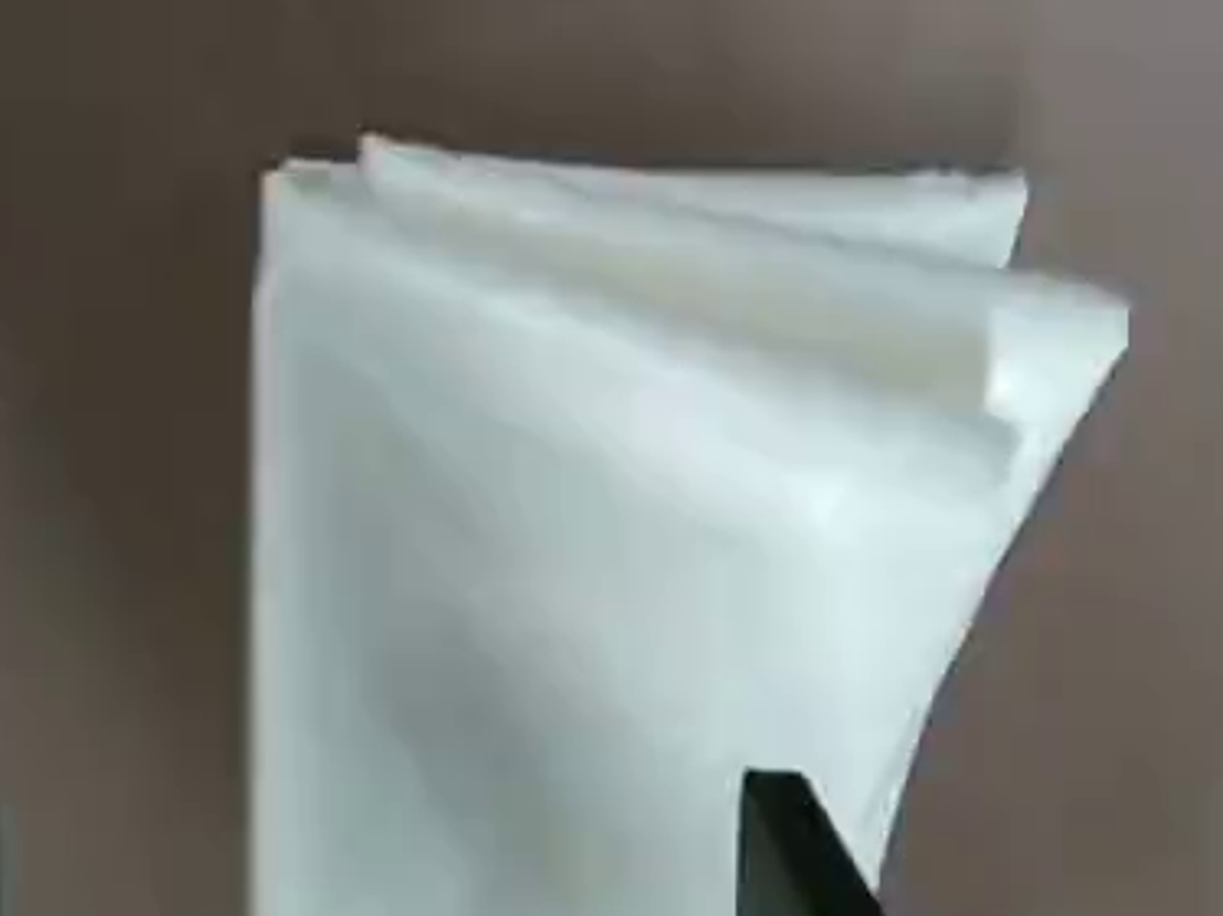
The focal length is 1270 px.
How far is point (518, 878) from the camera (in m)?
0.346
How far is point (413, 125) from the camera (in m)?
0.287
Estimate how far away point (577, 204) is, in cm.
28.5
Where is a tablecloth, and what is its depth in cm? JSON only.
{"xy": [649, 590], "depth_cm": 31.9}
